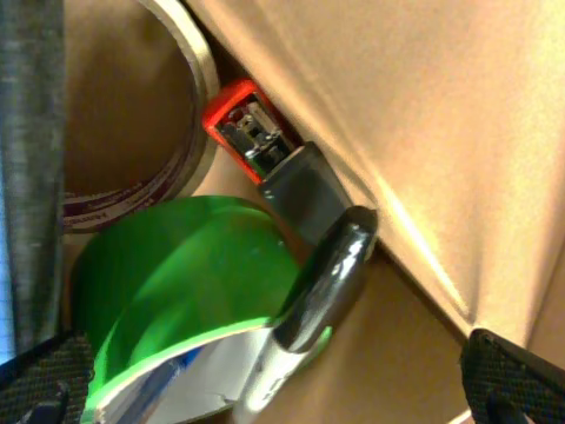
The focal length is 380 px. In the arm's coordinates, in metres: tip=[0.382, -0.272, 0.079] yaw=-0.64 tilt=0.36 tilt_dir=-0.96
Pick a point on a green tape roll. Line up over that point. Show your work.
Green tape roll: pixel (184, 275)
Spot straight below the gripper: (256, 299)
Offset right in the picture: about -0.018 m
Offset up in the picture: about 0.004 m
Picture right, in the arm's axes = (cos(yaw), sin(yaw)) = (cos(-0.64), sin(-0.64)) = (0.802, -0.597)
Picture up, in the arm's axes = (-sin(yaw), cos(yaw)) = (0.597, 0.802)
Move = offset right * picture right + offset up * picture up = -0.018 * (0.802, -0.597) + 0.004 * (0.597, 0.802) = (-0.012, 0.014) m
New position = tip + move = (0.382, -0.272) + (-0.012, 0.014) = (0.370, -0.258) m
Distance to move = sqrt((-0.012)^2 + 0.014^2) = 0.018 m
Lined up before the move (within 0.02 m)? 0.018 < 0.02, so yes
